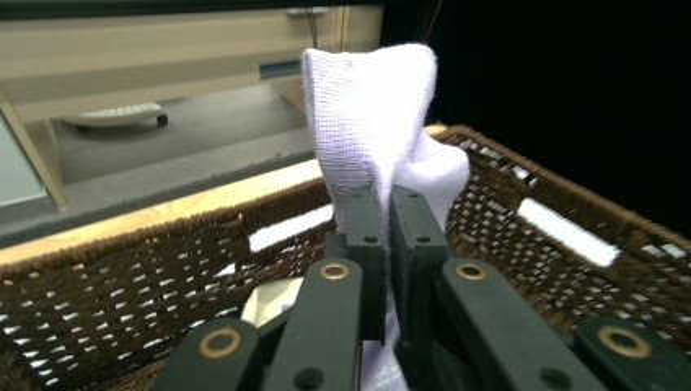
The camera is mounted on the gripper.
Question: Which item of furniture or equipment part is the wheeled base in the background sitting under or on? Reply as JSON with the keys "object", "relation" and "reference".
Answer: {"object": "wheeled base", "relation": "on", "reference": "floor"}

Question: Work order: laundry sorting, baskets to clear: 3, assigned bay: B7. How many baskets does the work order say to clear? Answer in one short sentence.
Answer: The work order says to clear 3 baskets.

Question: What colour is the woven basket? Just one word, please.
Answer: Brown

Question: I need to know: is pixel x=237, y=173 over 300 centimetres from the camera? Yes or no?
Answer: No.

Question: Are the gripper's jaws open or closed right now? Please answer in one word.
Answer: Closed

